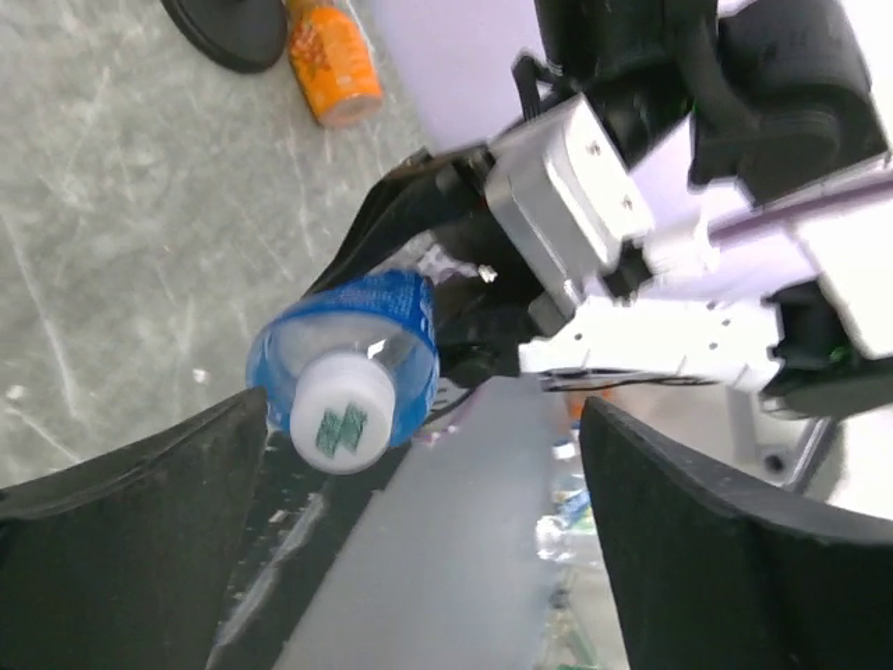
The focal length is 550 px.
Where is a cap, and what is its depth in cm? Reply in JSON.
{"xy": [345, 397], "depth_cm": 15.3}
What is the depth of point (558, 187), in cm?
15.1
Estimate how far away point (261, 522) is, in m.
0.398
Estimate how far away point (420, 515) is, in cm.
54.9
